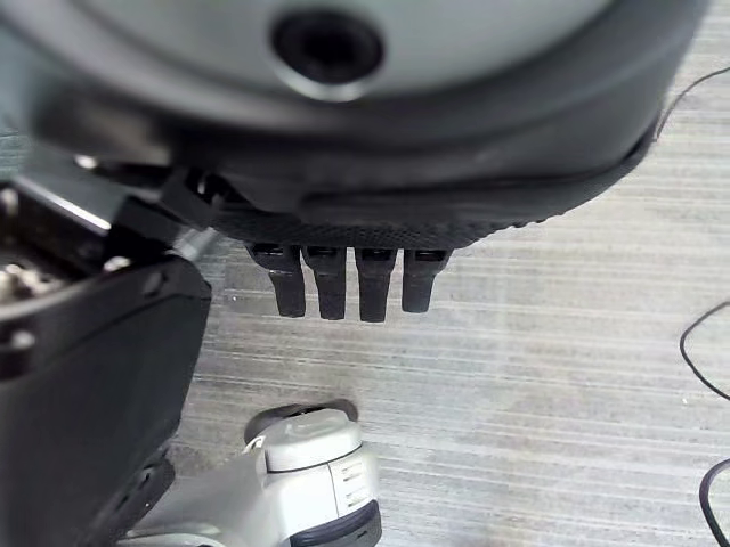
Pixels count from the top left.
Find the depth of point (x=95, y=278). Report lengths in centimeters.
6.4 centimeters
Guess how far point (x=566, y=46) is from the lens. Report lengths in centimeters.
4.6 centimeters
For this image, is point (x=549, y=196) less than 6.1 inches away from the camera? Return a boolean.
true
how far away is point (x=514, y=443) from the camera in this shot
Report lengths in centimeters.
49.2 centimeters
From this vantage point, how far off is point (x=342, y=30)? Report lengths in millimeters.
44 millimeters
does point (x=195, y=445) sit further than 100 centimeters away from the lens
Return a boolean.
false
